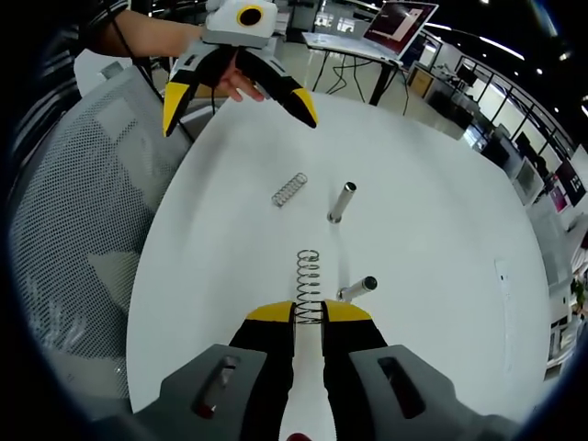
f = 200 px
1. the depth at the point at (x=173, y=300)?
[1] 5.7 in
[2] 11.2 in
1
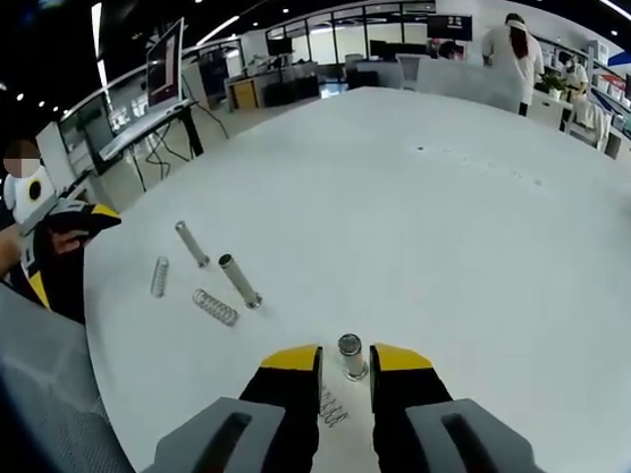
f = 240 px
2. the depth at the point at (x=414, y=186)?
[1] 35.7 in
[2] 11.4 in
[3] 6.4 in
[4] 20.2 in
2
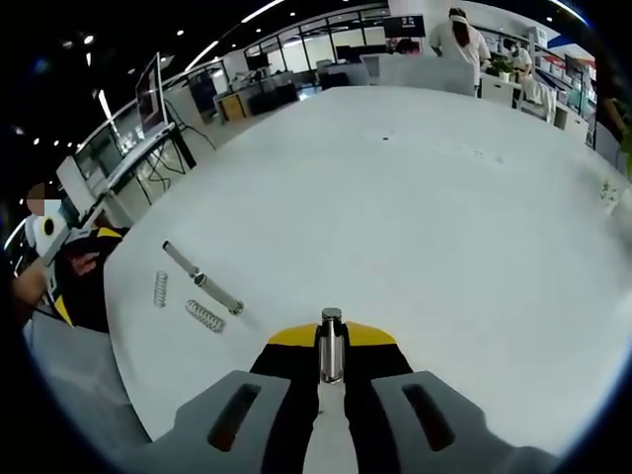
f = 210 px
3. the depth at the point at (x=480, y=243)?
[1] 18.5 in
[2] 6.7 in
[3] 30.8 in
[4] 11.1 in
2
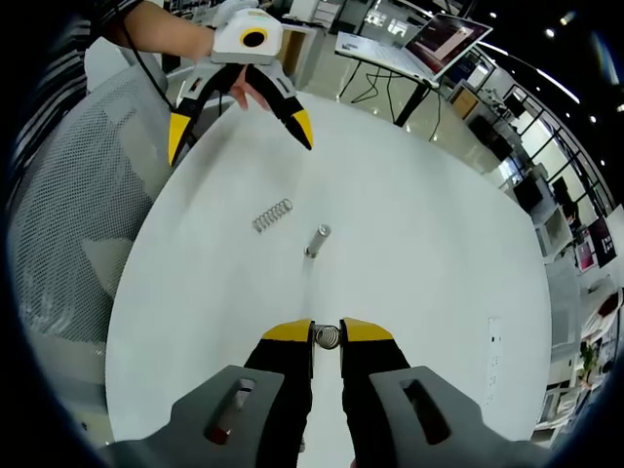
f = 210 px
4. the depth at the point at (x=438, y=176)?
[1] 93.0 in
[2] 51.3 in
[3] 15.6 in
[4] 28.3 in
3
